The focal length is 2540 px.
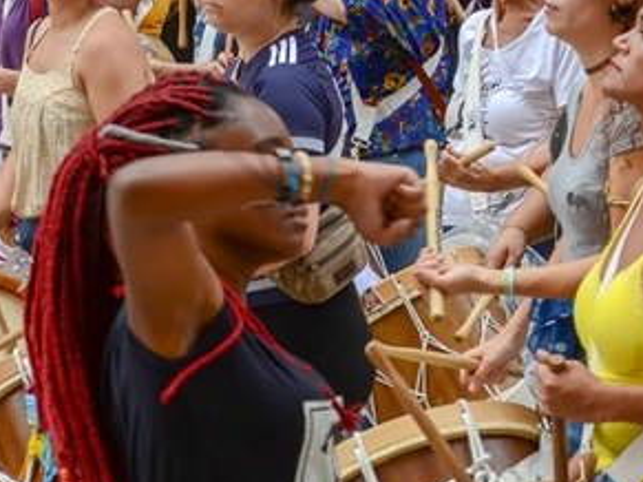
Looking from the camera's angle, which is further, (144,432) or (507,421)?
(507,421)

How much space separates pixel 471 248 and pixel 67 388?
2508mm

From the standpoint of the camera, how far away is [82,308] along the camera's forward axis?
311 centimetres

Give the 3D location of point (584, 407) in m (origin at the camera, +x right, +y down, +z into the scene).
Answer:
(0.35, 0.22, 3.42)

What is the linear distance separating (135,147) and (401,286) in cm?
251

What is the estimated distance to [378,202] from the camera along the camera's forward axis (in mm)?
2837

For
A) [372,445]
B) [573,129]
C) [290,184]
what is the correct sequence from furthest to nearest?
[573,129]
[372,445]
[290,184]

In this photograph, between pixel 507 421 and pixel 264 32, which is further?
pixel 264 32

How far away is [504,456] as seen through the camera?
4.08 m

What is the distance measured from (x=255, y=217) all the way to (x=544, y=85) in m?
2.76

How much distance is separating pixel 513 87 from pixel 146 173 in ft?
9.81

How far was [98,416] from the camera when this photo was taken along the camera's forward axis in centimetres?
311

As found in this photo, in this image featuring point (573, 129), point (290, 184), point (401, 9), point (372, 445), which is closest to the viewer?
point (290, 184)

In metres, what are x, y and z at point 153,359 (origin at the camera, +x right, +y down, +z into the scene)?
(-0.20, 0.14, 2.98)

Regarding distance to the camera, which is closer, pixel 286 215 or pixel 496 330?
pixel 286 215

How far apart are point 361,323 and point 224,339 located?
193cm

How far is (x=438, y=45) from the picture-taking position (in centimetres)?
651

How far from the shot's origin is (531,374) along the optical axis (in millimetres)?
4011

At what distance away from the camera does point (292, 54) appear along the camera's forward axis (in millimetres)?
5506

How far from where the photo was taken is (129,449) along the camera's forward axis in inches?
121

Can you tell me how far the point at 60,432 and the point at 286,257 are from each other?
353 mm

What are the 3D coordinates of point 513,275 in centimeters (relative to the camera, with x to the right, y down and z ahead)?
(31, 6, 415)

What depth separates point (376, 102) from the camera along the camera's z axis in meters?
6.41
